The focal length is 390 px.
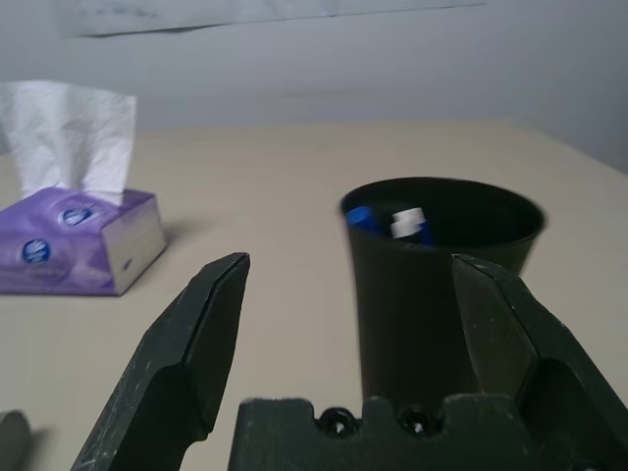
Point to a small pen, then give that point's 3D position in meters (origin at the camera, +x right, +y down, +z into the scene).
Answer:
[407, 224], at (0.050, -0.006, 0.197)

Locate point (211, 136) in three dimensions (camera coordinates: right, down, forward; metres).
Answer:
(-0.241, -0.241, 0.942)

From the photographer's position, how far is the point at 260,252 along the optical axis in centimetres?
37.7

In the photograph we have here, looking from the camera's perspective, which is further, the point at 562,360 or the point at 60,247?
the point at 60,247

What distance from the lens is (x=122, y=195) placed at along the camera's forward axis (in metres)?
0.341

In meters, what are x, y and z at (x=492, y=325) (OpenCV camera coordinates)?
(0.047, 0.023, 0.098)

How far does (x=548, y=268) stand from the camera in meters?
0.322

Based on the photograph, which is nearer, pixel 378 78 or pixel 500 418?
pixel 500 418

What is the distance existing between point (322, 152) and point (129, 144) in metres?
0.434

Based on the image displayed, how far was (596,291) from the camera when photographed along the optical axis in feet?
0.952

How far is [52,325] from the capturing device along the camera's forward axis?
289 mm

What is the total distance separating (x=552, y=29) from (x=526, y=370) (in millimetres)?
1422

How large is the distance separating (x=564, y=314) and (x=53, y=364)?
348 millimetres

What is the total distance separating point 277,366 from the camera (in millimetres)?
238

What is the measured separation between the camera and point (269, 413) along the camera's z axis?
65mm

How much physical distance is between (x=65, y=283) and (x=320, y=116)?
3.648 feet

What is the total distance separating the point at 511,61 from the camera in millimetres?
1195

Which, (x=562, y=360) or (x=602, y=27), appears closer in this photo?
(x=562, y=360)
